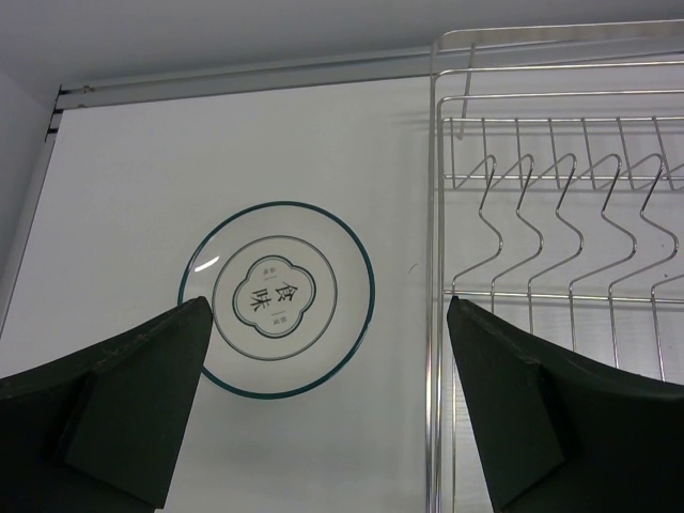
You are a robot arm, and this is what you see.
Operator: I need the approach-axis distance from the fingertips to the rack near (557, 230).
Robot: 17.8 cm
Operator: The gripper needs to line up with the rack; what side-to-side move does that take?
Robot: 20.0 cm to the right
